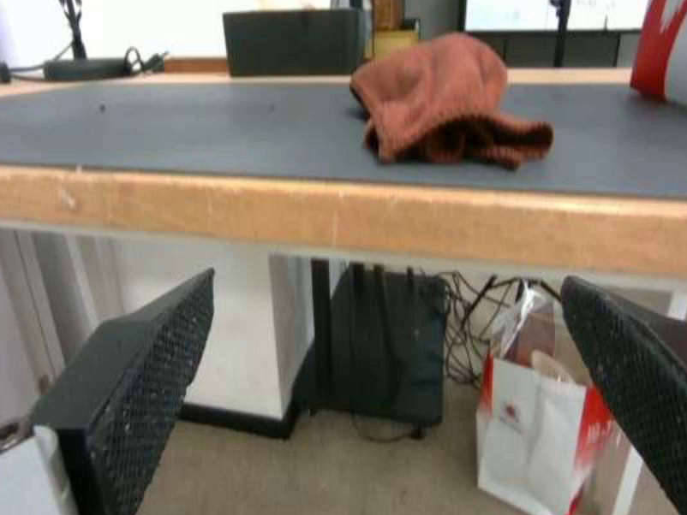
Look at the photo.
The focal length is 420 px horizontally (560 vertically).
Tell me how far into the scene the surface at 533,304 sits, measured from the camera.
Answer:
111.1 cm
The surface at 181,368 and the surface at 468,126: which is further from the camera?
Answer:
the surface at 468,126
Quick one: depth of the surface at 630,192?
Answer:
18.2 cm
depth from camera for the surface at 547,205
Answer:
18.1 cm
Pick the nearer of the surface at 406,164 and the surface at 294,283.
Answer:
the surface at 406,164
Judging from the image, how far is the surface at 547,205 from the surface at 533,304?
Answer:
102.8 cm
